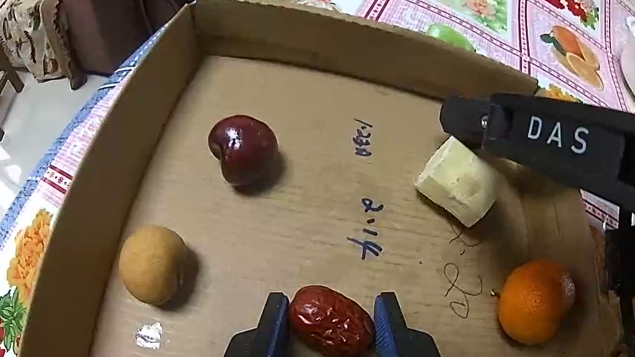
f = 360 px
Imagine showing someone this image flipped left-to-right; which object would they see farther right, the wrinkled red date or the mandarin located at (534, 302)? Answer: the wrinkled red date
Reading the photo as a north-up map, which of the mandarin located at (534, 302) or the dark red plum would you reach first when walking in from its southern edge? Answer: the mandarin
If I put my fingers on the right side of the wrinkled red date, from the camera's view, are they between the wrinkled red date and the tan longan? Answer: no
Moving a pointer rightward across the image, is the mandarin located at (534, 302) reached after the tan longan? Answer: yes
